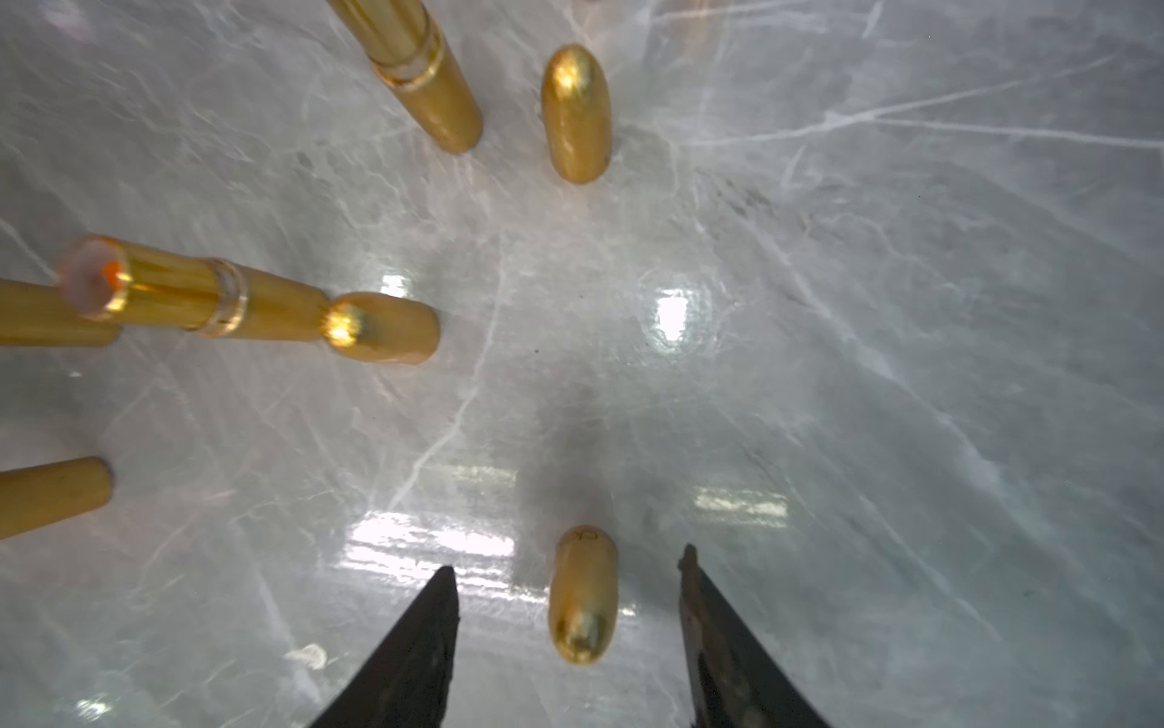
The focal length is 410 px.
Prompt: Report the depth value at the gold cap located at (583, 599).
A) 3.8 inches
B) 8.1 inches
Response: A) 3.8 inches

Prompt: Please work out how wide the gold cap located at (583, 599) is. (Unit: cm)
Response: 1.7 centimeters

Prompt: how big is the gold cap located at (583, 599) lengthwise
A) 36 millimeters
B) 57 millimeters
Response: A) 36 millimeters

